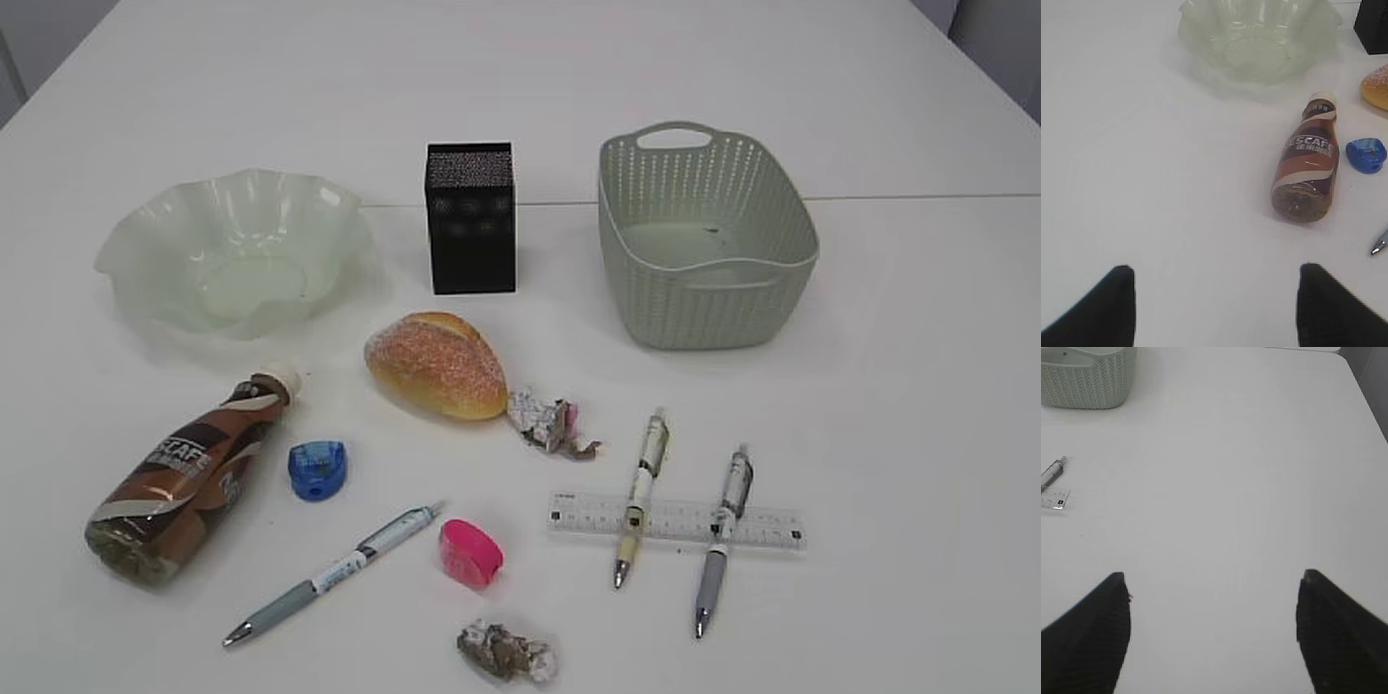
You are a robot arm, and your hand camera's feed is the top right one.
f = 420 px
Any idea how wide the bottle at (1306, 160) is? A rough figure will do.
About 5 centimetres

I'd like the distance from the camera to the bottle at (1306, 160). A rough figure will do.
About 39 centimetres

